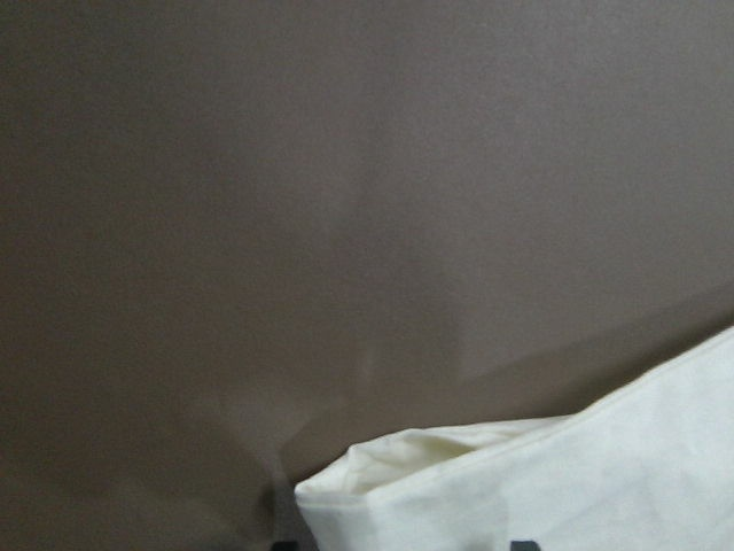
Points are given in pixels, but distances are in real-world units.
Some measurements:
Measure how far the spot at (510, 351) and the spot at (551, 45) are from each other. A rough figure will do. They're about 10cm apart.
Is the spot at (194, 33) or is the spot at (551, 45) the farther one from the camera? The spot at (551, 45), by depth.
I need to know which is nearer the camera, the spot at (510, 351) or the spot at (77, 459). Going with the spot at (77, 459).
